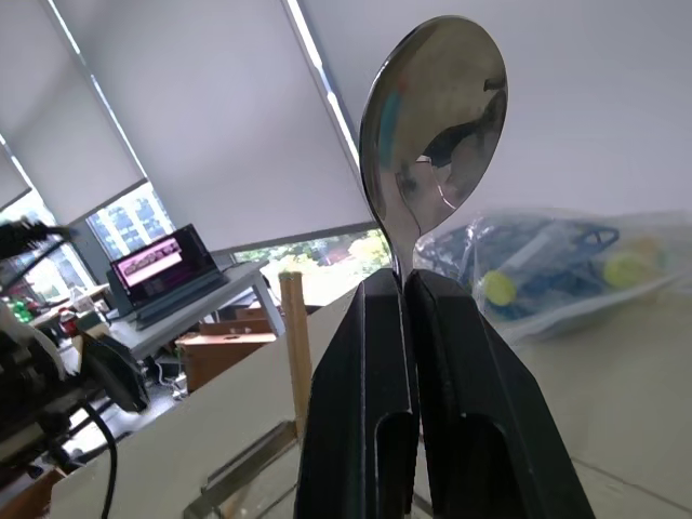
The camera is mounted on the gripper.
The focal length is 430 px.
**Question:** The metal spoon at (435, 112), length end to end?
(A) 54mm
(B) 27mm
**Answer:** (A)

